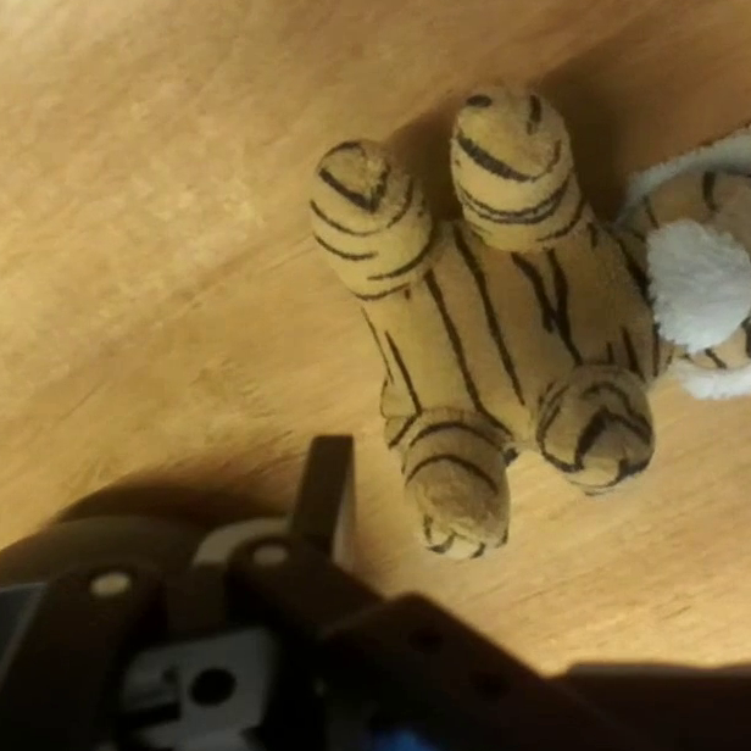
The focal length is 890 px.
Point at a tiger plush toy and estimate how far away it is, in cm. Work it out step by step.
Location: (537, 304)
Opposite edges: (517, 89), (653, 449)
Apparent size = √((653 - 517)² + (449 - 89)²) = 385 px
Real size ≈ 9.2 cm
Depth = focal length × real size / apparent size = 890 × 9.2 / 385 = 21.3 cm
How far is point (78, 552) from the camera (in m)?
0.272
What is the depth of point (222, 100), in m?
0.258
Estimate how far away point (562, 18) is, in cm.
24.4
